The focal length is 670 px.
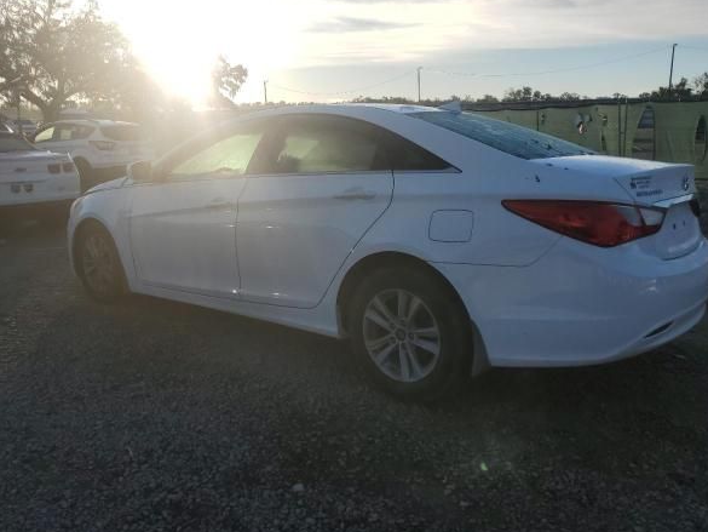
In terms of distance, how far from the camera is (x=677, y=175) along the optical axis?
11.0 ft

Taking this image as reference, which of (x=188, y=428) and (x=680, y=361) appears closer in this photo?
(x=188, y=428)

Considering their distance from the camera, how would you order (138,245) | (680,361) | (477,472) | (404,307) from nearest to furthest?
(477,472) → (404,307) → (680,361) → (138,245)

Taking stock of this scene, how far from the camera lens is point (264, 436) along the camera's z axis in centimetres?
322

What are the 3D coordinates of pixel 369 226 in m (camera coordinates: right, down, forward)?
(0.08, -0.21, 3.48)

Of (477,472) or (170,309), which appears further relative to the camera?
(170,309)

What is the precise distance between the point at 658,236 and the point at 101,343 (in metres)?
3.54

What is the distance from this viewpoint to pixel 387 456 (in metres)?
3.02

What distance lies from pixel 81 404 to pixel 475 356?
6.95 feet

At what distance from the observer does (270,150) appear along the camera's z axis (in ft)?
13.5

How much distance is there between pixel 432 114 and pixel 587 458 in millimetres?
2028

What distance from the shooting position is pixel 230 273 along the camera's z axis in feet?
13.9

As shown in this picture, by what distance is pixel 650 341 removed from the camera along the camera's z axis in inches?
119

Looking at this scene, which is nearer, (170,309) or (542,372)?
(542,372)

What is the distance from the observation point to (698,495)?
267cm

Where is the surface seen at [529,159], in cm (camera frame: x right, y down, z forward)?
(85, -52, 325)

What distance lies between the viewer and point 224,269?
4.28 m

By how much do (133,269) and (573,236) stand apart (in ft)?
11.0

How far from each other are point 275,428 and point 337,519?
2.68 ft

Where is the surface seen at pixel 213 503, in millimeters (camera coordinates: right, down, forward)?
(-565, 955, 2687)

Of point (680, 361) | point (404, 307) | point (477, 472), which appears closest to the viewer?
point (477, 472)

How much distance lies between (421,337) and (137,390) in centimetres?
165

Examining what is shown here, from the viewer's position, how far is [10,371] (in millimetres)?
4082
